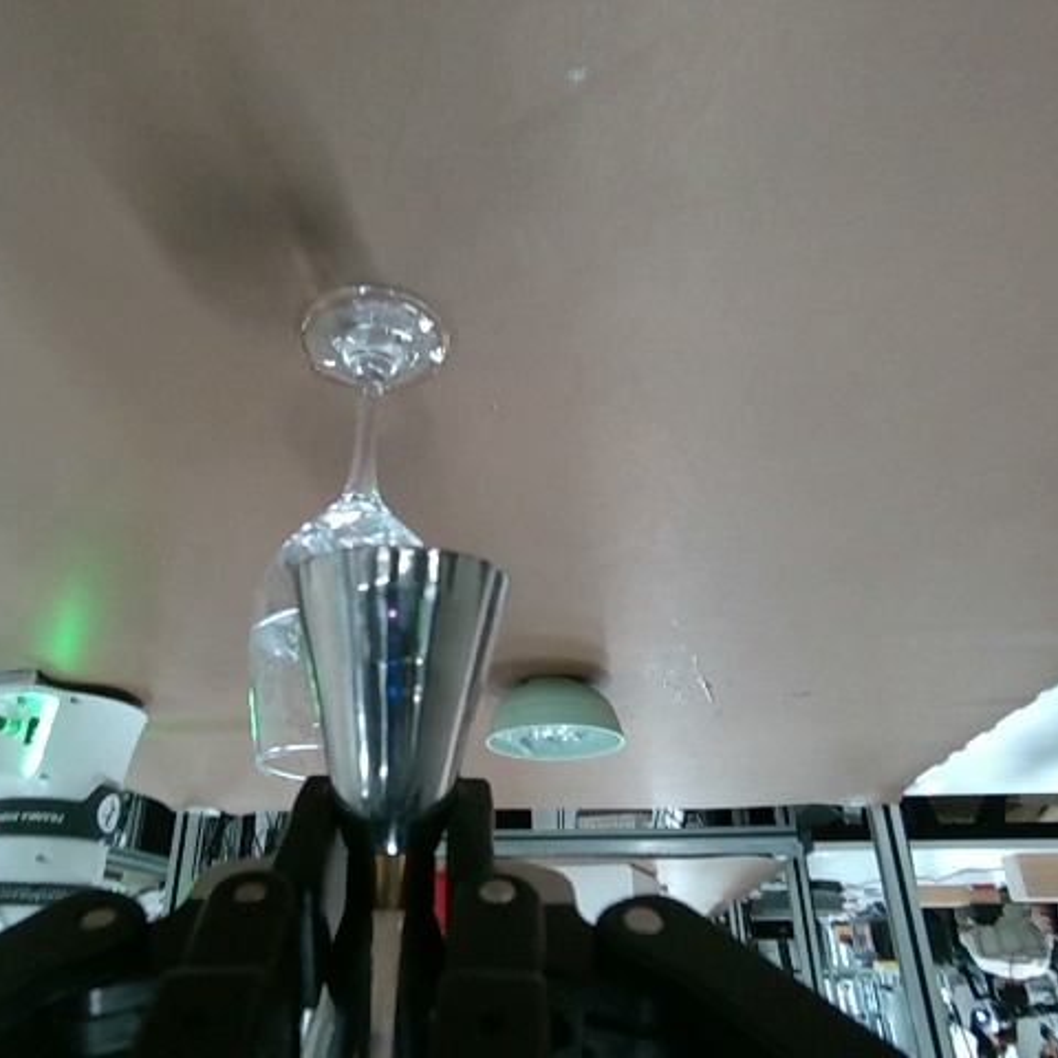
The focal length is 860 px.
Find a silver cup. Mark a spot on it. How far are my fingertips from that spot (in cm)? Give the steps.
Where the fingertips would meet: pixel (394, 861), depth ≈ 16.4 cm
Silver cup: pixel (400, 618), depth ≈ 14.4 cm
Forward = object depth - fingertip depth = 14.4 - 16.4 = -2.0 cm
Right of the fingertips ≈ 0.2 cm
Down from the fingertips ≈ -4.9 cm
Total distance = √(forward² + right² + down²) = √((-2.0)² + 0.2² + (-4.9)²) = 5.3 cm
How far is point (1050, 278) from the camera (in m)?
0.36
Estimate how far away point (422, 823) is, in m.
0.14
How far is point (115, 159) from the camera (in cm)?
31.0
